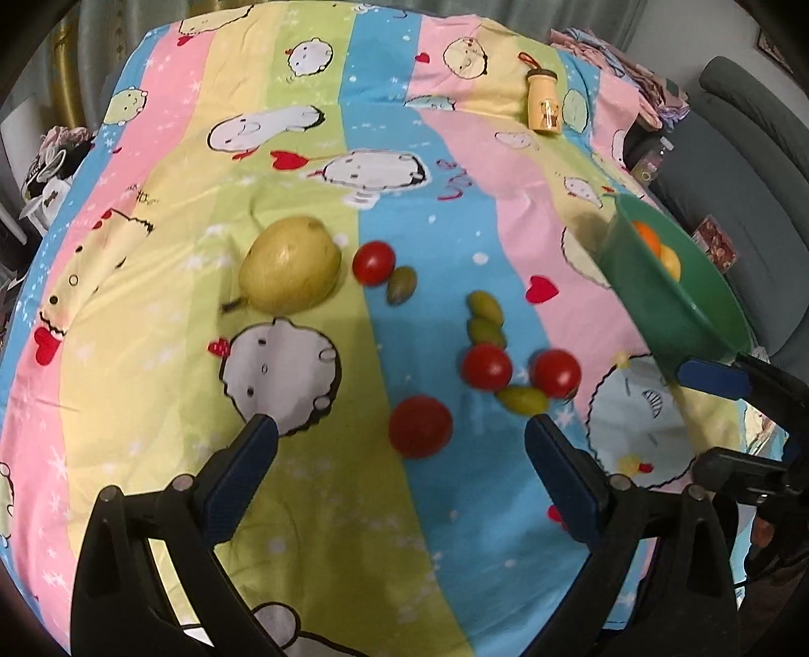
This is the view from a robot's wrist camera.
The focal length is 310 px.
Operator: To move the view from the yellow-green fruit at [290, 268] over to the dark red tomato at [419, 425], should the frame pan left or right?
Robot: right
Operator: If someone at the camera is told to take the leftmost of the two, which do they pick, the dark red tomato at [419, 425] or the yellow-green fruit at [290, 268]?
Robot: the yellow-green fruit
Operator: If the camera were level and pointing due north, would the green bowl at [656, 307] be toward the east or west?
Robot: east
